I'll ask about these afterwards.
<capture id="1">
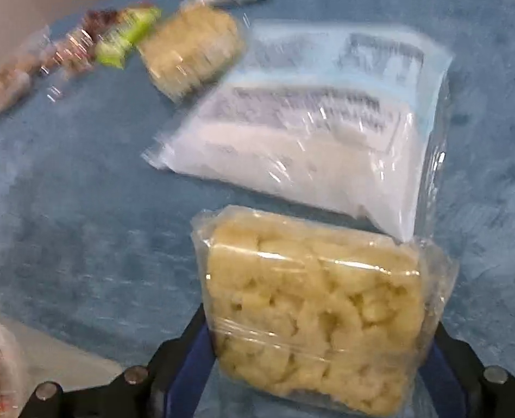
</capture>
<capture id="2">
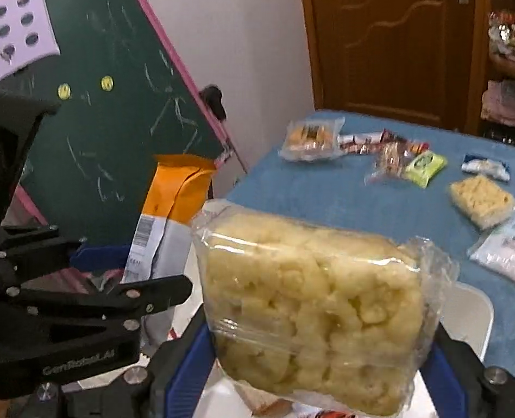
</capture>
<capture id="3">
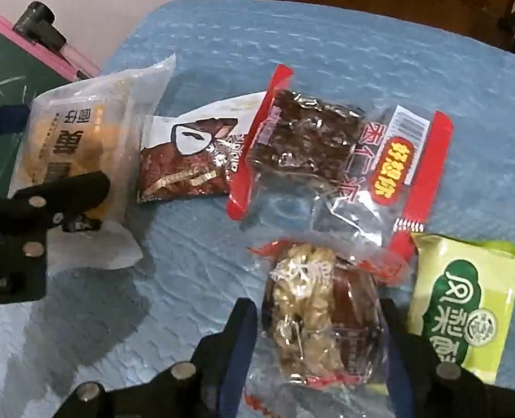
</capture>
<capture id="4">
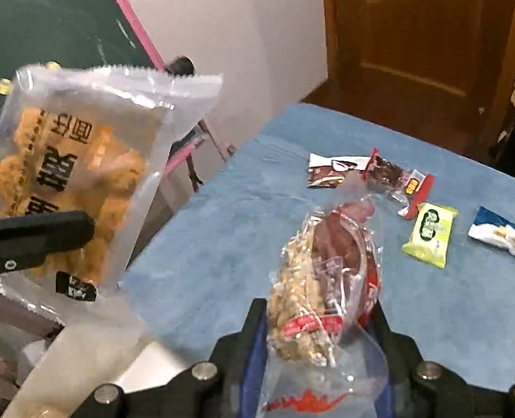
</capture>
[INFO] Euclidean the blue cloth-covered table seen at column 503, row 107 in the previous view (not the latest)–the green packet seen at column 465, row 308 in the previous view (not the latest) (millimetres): 99
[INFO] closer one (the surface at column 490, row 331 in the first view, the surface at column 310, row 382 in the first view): surface at column 310, row 382 in the first view
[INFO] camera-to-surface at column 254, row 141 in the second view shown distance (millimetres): 1537
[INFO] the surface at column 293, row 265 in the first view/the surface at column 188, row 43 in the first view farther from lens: surface at column 188, row 43 in the first view
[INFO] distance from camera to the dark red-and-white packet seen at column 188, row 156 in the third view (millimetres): 158
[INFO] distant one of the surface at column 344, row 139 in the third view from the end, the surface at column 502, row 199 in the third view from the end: surface at column 344, row 139 in the third view from the end
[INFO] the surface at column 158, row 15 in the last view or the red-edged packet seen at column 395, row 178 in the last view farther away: surface at column 158, row 15 in the last view
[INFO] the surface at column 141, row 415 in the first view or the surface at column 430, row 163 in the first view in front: surface at column 141, row 415 in the first view
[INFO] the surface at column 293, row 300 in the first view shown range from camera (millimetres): 92
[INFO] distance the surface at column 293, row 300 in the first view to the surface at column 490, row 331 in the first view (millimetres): 103
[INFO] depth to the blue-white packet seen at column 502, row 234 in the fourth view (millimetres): 291
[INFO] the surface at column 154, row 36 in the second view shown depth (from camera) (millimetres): 741
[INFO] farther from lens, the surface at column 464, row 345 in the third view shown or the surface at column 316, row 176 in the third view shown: surface at column 316, row 176 in the third view shown
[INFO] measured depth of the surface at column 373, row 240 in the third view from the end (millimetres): 92
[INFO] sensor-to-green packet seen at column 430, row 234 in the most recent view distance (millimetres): 319
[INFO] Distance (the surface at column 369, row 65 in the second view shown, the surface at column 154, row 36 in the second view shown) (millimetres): 1191
